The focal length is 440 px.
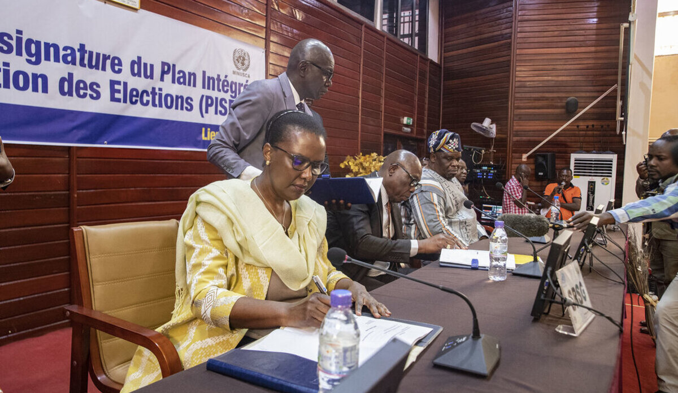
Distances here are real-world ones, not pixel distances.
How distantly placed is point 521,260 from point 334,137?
12.9 ft

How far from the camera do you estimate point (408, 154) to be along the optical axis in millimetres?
2674

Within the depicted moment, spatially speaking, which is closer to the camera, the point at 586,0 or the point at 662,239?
the point at 662,239

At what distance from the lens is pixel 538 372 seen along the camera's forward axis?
959 mm

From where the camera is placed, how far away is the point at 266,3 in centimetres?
471

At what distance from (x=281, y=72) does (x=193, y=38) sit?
1.23 m

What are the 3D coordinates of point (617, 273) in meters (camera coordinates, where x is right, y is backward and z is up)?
(1.26, -2.00, -0.35)

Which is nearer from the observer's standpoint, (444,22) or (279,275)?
(279,275)

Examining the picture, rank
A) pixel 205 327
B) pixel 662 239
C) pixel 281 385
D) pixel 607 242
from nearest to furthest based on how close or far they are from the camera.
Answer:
pixel 281 385, pixel 205 327, pixel 607 242, pixel 662 239

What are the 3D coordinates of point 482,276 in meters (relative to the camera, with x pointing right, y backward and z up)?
(0.63, -1.95, -0.35)

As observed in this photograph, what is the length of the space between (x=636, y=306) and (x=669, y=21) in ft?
19.0

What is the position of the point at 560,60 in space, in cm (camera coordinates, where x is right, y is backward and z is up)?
(391, -779, 239)

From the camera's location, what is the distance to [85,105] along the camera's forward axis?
302 cm

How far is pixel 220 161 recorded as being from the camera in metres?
1.97

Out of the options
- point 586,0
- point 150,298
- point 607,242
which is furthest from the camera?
point 586,0

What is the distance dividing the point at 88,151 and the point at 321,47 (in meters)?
2.02

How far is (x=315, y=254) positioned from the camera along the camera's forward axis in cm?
148

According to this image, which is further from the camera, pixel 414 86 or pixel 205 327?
pixel 414 86

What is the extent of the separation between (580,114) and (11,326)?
27.3ft

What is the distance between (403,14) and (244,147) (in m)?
6.23

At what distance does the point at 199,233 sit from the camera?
4.29ft

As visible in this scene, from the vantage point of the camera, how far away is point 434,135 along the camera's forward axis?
3.27 m

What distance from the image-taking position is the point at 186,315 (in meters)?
1.29
